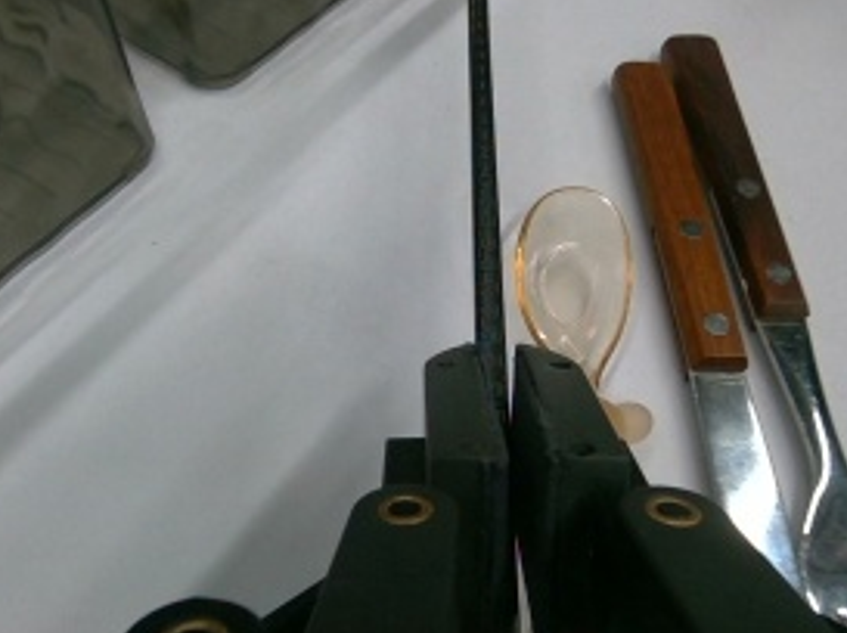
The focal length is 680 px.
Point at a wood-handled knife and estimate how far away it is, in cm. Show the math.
Pixel: (687, 252)
Opposite edges: (678, 334), (736, 320)
Size in the image = sqrt((736 - 678)^2 + (334 - 320)^2) = 60 px
Physical size ≈ 1.3 cm
Depth = focal length * physical size / size in the image = 680 * 1.3 / 60 = 14.7 cm
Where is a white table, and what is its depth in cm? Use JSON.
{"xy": [169, 501], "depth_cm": 13.2}
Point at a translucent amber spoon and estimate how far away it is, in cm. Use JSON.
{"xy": [575, 280], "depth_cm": 16.6}
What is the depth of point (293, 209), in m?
0.168
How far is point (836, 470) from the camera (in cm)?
14.4
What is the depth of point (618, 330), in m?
0.153
